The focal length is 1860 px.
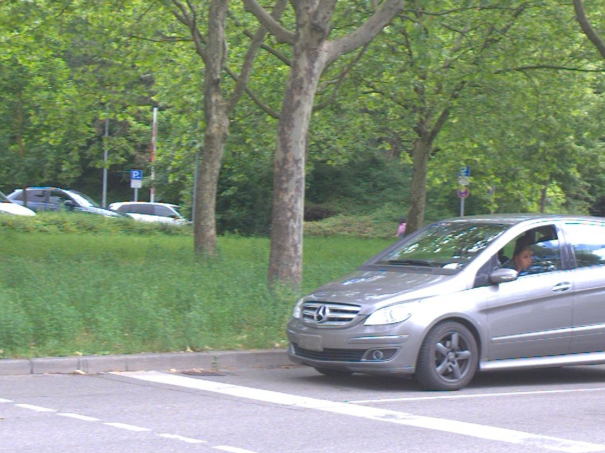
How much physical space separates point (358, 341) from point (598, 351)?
2543 millimetres

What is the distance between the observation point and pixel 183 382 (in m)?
16.7

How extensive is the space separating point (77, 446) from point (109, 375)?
17.1ft

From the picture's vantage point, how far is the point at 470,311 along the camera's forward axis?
16453mm

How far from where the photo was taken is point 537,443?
1287cm

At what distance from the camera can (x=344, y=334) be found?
16.5 metres

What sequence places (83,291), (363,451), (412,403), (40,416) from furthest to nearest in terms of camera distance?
(83,291) > (412,403) > (40,416) > (363,451)

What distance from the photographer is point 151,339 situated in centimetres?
1808

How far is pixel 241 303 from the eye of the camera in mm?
19679

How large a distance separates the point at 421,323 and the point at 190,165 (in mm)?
39746

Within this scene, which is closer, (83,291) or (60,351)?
(60,351)

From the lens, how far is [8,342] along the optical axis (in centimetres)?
1733

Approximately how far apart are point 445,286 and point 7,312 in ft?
13.9

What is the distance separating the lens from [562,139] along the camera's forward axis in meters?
68.8

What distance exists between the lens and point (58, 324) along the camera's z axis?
1780 cm

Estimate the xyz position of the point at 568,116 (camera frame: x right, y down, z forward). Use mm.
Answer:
(9736, -4014, 68302)

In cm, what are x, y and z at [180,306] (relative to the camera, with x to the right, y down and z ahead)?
(-131, 86, 2000)

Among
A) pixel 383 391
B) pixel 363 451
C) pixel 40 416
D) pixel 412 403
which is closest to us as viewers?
pixel 363 451

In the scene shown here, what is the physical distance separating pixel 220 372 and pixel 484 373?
271 cm

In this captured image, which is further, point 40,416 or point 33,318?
point 33,318

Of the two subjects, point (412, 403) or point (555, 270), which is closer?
point (412, 403)

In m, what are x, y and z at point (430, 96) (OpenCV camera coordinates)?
(3.36, -3.41, 48.90)

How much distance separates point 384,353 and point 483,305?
1.03 meters
